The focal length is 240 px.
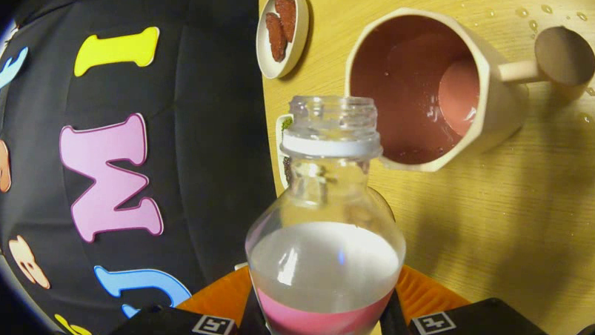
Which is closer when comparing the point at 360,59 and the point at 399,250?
the point at 399,250

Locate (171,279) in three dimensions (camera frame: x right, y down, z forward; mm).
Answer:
(-372, 363, 559)

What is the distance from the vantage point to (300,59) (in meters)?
0.384

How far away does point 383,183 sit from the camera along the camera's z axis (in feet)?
0.874

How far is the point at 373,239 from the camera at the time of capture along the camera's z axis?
8.0 cm

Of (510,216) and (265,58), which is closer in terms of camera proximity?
(510,216)

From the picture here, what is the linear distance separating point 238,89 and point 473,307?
0.711 metres

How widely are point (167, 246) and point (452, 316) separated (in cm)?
68.0

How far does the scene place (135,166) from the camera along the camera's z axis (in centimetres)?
54.1

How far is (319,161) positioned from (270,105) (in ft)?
1.579

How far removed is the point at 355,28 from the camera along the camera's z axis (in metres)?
0.242

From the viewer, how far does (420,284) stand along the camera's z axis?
0.310 ft

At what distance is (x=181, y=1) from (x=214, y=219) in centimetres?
82.1

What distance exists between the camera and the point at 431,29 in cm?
8.6

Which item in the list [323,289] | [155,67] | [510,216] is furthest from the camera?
[155,67]

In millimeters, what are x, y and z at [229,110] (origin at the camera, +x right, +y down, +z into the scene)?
(-192, -178, 639)

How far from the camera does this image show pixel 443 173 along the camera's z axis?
7.47 inches

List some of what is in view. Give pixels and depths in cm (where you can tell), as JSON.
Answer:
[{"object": "wooden table", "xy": [550, 197]}, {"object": "clear uncapped bottle", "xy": [325, 241]}, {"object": "round coaster", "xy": [282, 33], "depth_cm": 37.6}, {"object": "beige cup", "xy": [438, 90], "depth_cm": 14.9}]
